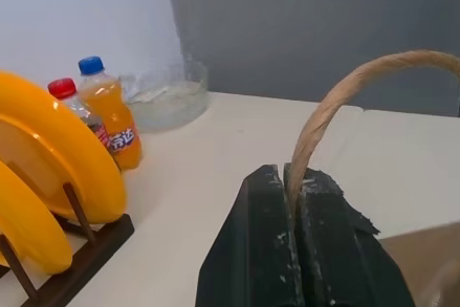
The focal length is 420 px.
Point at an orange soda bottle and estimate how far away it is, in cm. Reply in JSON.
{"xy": [99, 91], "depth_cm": 50.5}
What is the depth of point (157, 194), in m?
0.505
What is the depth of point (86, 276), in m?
0.396
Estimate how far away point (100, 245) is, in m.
0.418
